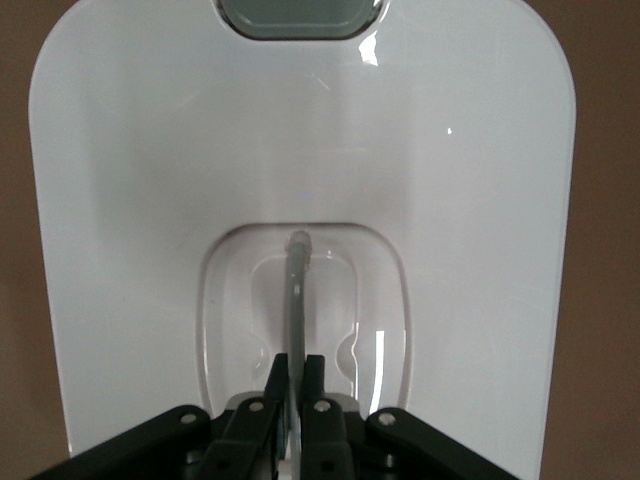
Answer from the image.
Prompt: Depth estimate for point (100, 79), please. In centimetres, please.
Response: about 15.3 cm

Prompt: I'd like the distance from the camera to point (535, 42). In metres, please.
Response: about 0.148 m

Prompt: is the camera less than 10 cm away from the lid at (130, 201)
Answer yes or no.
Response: no

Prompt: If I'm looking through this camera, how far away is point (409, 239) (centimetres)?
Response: about 16.3 cm

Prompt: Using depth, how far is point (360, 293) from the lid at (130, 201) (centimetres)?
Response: about 10.5 cm

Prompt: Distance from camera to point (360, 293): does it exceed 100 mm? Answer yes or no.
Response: yes

